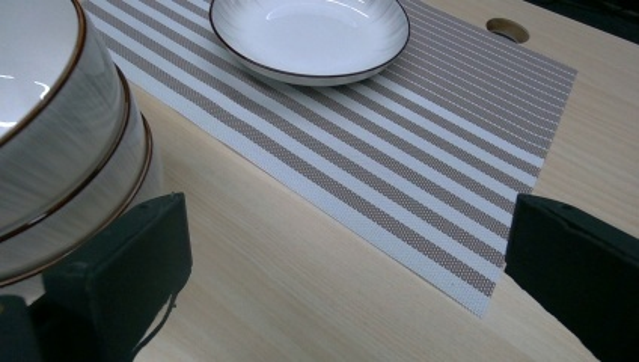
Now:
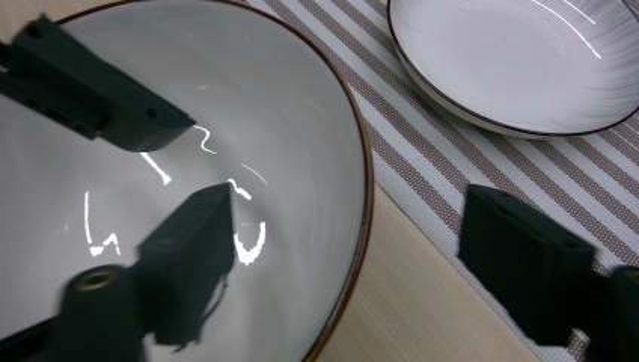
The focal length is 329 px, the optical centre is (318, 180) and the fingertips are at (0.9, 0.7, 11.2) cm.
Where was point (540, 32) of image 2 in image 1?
[338, 18]
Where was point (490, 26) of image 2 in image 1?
[302, 20]
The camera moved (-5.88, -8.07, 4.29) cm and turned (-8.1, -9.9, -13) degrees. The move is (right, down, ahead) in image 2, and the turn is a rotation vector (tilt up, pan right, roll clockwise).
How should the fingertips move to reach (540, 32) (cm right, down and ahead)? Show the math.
Same point in image 1: (338, 18)
Lens distortion: small
With the camera's turn undone = (338, 18) rotated by (8.1, 9.9, 13) degrees = (447, -35)
Disparity in x = 447 − 540 = -93 px
Pixels from centre = 447 − 318 = 129 px
Depth = (focal length × move right − pixels from centre × move ahead) / disparity = (329 × (-5.88) − 129 × 4.29) / (-93) = (-1934.52 − 553.41) / (-93) = -2487.93 / (-93) = 26.8 cm
Right of the camera ≈ 18.3 cm
Down from the camera ≈ -12.2 cm
Offset = (right, down, depth) − fingertips = (18.3, -12.2, 26.8) − (0.9, 0.7, 11.2) = (17.4, -12.9, 15.6) cm
Between the fingers? no
